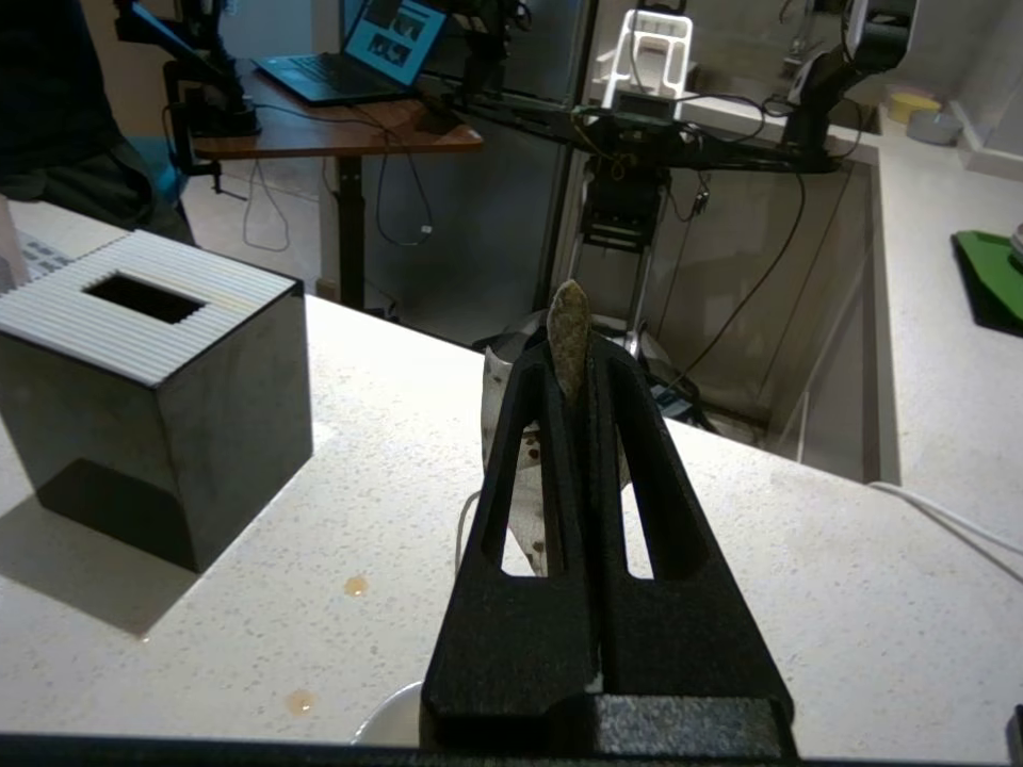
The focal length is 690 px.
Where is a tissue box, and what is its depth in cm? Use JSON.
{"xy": [137, 353], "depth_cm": 37.0}
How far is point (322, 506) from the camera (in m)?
0.50
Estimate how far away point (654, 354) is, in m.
1.70
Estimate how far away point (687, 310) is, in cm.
165.6
